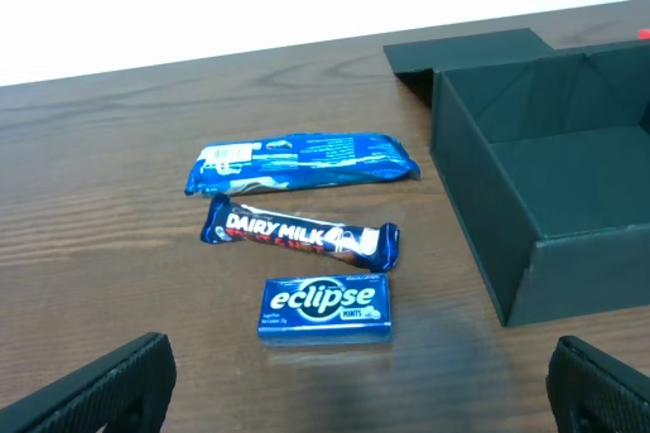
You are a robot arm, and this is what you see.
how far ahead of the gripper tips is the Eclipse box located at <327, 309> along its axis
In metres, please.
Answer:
0.118 metres.
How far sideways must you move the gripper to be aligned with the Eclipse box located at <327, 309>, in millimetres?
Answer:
17 millimetres left.
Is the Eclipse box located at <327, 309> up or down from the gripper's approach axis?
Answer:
Down.
